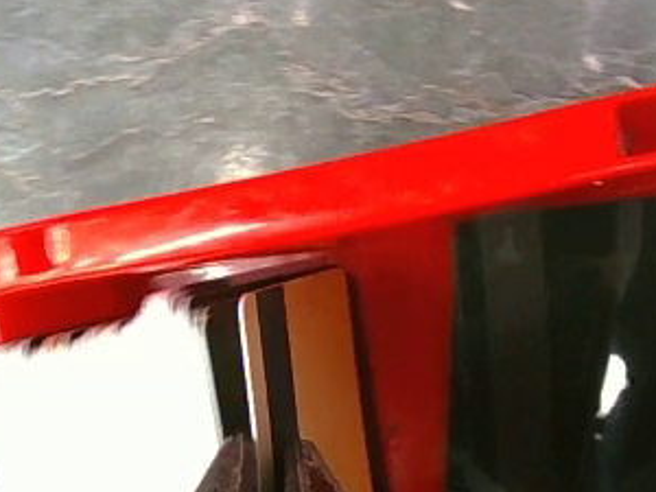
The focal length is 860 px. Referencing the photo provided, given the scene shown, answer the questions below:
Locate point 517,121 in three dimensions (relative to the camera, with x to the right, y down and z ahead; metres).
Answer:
(0.024, -0.015, 0.113)

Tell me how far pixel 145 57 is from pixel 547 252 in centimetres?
10.5

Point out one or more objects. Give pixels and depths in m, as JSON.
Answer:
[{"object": "thin credit card", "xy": [318, 366], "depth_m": 0.171}, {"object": "white credit card", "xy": [99, 453], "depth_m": 0.157}]

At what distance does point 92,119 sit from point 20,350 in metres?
0.074

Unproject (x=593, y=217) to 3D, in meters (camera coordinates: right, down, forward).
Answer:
(0.054, -0.005, 0.179)

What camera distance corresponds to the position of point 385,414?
19.3 cm

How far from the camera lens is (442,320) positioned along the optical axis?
0.619 feet

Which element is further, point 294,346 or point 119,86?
point 119,86

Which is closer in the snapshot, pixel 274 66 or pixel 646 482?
pixel 646 482

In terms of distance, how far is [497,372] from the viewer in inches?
7.29

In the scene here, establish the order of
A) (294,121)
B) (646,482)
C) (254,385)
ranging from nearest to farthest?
(254,385) → (646,482) → (294,121)

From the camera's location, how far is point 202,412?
0.151 metres

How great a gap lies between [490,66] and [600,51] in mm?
22

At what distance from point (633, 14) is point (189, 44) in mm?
97

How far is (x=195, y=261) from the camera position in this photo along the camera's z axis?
127 mm

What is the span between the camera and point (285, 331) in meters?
0.161

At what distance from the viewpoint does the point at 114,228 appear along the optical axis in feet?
0.421

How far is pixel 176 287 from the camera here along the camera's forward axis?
0.526ft
